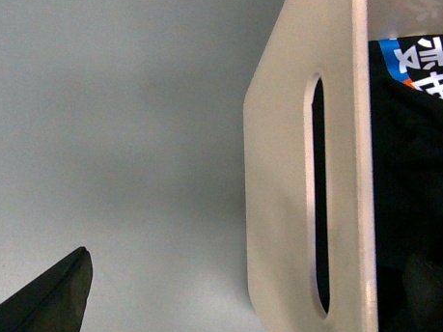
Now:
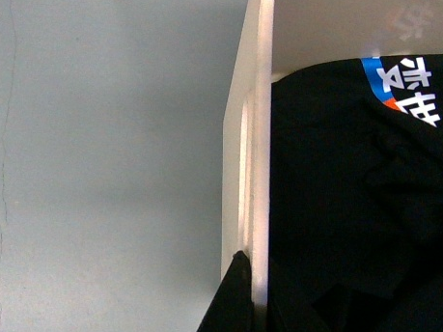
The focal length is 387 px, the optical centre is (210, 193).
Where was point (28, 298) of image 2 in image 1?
[8, 277]
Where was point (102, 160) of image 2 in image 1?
[94, 122]
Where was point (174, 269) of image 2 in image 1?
[174, 246]
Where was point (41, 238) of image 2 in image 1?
[23, 210]
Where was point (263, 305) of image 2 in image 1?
on the gripper
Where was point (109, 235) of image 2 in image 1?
[101, 208]
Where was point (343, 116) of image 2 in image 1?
hidden
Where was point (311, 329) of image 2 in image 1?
on the gripper
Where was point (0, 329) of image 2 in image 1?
out of view
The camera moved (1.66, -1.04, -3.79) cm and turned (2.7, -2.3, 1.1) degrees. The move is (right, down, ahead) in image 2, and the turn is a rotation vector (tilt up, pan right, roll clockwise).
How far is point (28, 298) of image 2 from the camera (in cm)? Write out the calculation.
Match in image 1: (8, 277)
Lens distortion: small
Corrected for the turn = (8, 277) rotated by (-2.7, 2.3, -1.1) degrees = (27, 298)
Shift in x = 27 - 28 = -1 px, too small to triangulate
Estimated depth ≈ 33.1 cm
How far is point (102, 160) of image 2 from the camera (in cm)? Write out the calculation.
Match in image 1: (94, 122)
Lens distortion: small
Corrected for the turn = (94, 122) rotated by (-2.7, 2.3, -1.1) degrees = (110, 143)
Shift in y = 143 - 160 = -17 px
Pixels from centre = 143 - 193 = -50 px
Depth = (focal length × move down - pixels from centre × move ahead) / shift = (387 × (-1.04) - (-50) × (-3.79)) / (-17) = (-402.48 - 189.5) / (-17) = -591.98 / (-17) = 34.8 cm
